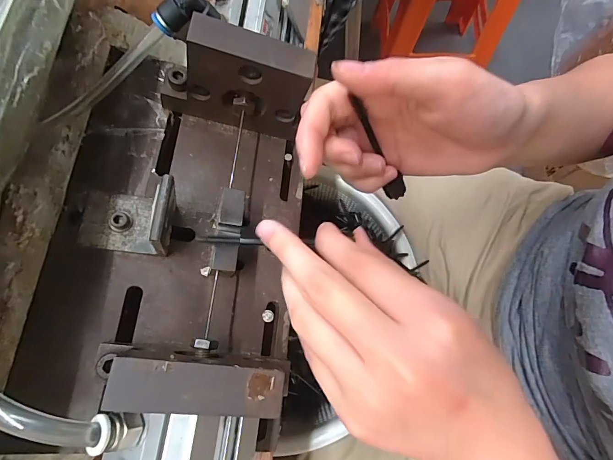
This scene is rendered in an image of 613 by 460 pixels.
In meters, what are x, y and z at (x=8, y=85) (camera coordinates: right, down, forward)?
(-0.124, -0.060, 0.142)

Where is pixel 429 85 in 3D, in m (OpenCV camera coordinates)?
(0.057, -0.067, 0.157)

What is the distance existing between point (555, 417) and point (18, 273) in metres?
0.41

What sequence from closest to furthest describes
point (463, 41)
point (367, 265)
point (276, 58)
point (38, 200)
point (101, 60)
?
point (367, 265) → point (276, 58) → point (38, 200) → point (101, 60) → point (463, 41)

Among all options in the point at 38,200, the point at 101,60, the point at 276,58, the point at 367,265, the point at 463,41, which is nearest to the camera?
the point at 367,265

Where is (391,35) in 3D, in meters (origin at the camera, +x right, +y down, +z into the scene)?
(0.266, -0.609, 1.064)

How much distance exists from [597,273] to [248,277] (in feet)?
0.72

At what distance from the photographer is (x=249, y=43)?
7.43 inches

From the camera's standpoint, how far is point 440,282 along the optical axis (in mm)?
411

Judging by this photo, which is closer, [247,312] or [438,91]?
[438,91]

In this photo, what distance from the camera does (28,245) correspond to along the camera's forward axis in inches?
8.02

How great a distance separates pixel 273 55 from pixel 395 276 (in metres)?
0.14

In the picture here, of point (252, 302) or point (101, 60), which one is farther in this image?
point (101, 60)

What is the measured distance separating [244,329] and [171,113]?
157 millimetres

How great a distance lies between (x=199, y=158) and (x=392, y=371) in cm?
18.4

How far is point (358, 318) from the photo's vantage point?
13.1 centimetres

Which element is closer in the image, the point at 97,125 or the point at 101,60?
the point at 97,125

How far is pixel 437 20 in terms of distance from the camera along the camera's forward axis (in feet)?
4.26

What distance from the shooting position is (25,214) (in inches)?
8.15

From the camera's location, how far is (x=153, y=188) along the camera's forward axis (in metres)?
0.22

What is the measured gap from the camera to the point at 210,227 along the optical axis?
0.740ft

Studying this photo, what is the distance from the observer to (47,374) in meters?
0.18

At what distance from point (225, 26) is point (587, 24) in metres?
0.96
